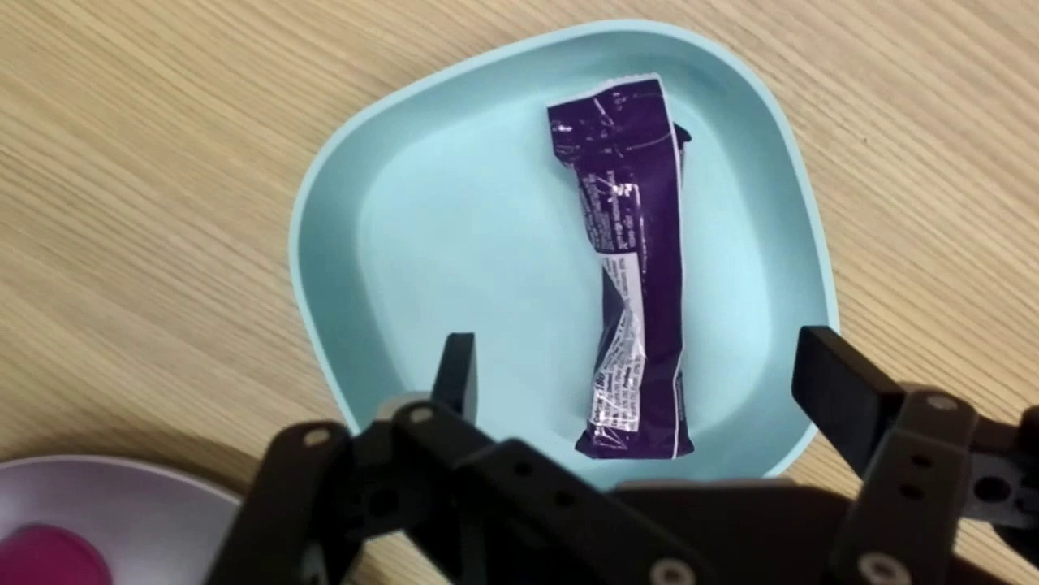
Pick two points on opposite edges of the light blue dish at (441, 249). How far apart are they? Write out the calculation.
Actual size ≈ 18.9 cm
Edge pixels: (292, 273), (823, 240)
Size in pixels = sqrt((823 - 292)^2 + (273 - 240)^2) = 532 px
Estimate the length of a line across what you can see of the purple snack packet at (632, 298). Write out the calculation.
Actual size ≈ 14.3 cm
Edge pixels: (615, 80), (646, 458)
Size in pixels = sqrt((646 - 615)^2 + (458 - 80)^2) = 379 px
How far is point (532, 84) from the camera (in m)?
0.219
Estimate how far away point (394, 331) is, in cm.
24.6
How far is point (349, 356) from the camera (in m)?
0.234
